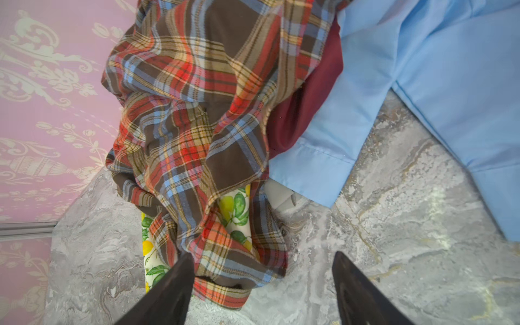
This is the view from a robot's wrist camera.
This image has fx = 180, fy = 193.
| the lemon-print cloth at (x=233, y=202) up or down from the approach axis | Down. |
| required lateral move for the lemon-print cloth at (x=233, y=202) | Left. |
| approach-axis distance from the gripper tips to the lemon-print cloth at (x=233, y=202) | 93 millimeters. |
